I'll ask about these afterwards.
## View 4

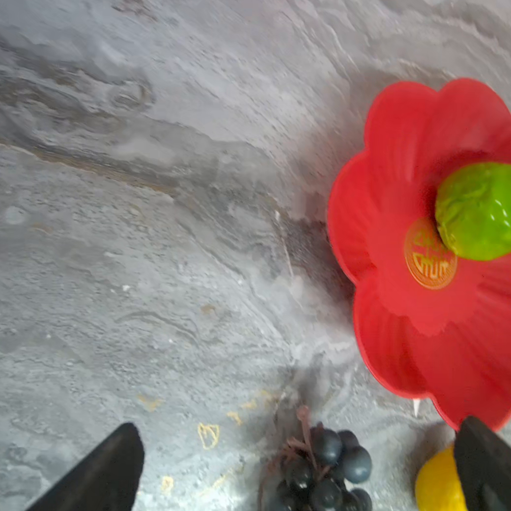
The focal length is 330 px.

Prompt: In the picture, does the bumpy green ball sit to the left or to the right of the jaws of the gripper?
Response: Right.

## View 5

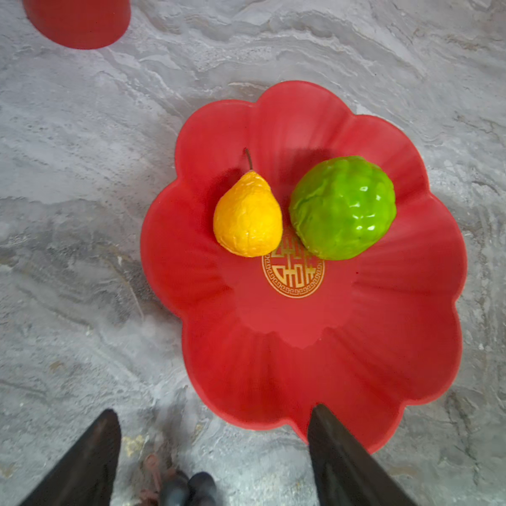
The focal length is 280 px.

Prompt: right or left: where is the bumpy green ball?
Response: Right.

